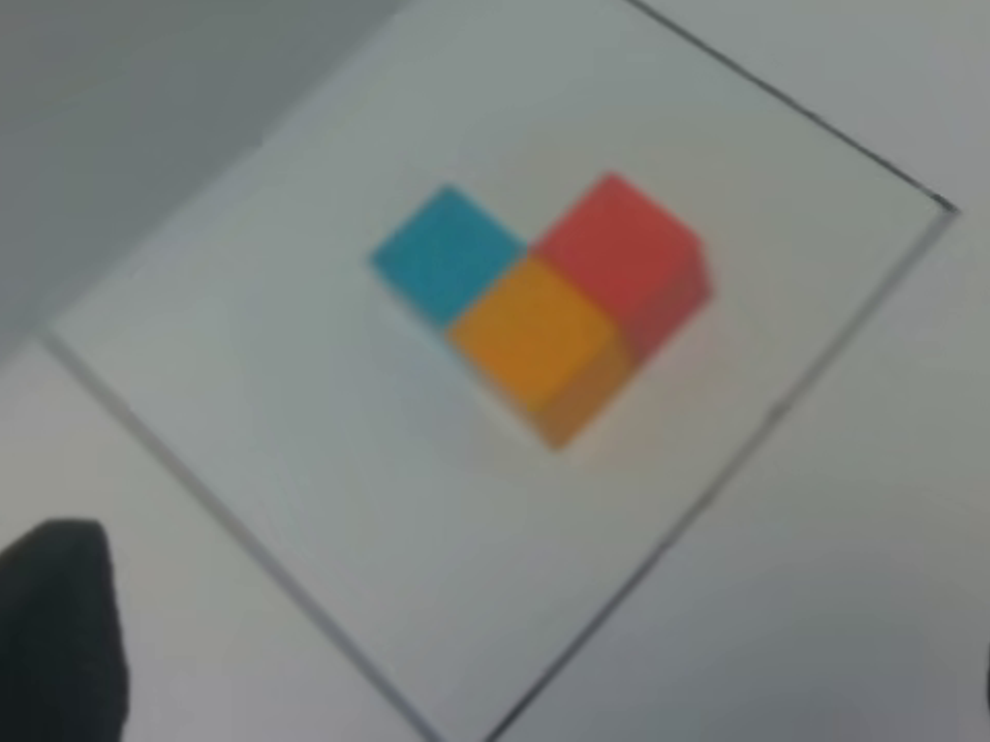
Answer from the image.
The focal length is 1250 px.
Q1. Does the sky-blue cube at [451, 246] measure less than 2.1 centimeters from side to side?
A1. nope

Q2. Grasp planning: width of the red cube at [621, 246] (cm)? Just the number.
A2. 5.4

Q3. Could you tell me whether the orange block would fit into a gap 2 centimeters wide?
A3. nope

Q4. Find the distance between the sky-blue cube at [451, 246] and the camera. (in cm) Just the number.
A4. 43.1

